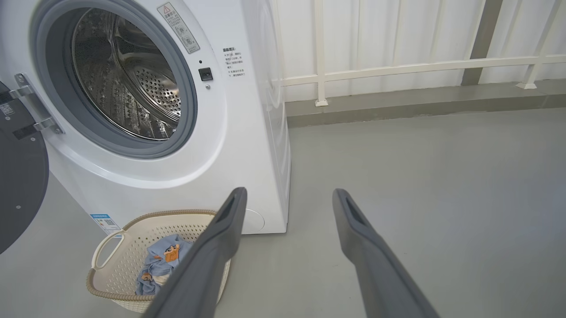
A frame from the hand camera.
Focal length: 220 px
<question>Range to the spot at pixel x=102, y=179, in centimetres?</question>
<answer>About 52.2 cm</answer>
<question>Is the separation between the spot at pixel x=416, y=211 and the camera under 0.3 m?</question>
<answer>No</answer>
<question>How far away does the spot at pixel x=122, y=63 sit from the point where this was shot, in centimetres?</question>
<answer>About 60.0 cm</answer>
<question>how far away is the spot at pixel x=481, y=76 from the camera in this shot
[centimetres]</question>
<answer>About 112.3 cm</answer>
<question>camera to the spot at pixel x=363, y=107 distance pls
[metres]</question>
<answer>About 1.115 m</answer>
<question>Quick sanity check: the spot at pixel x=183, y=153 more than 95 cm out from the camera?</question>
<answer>No</answer>
